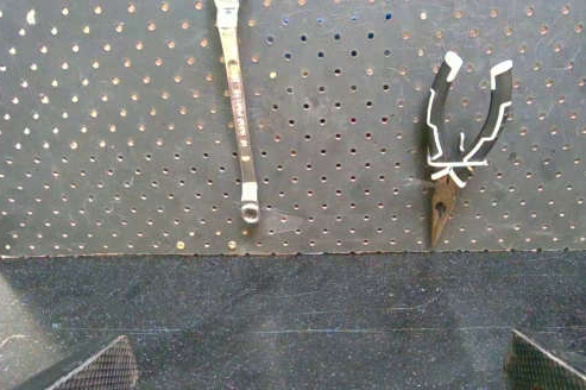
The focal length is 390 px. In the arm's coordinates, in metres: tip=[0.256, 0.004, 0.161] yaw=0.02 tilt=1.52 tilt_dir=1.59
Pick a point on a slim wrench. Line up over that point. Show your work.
Slim wrench: at (239, 113)
Where the gripper would land: below the picture
Gap right in the picture ≈ -0.071 m
Gap up in the picture ≈ 0.238 m
Picture right, in the arm's axes = (cos(yaw), sin(yaw)) = (cos(0.02), sin(0.02)) = (1.000, 0.020)
Picture up, in the arm's axes = (-sin(yaw), cos(yaw)) = (-0.020, 1.000)
Move = gap right × picture right + gap up × picture up = -0.071 × (1.000, 0.020) + 0.238 × (-0.020, 1.000) = (-0.076, 0.237) m
Goal = tip + move = (0.256, 0.004) + (-0.076, 0.237) = (0.180, 0.241) m
Length of the move = √((-0.076)² + 0.237²) = 0.249 m
Lined up before the move (within 0.02 m)? 0.249 ≥ 0.02, so no
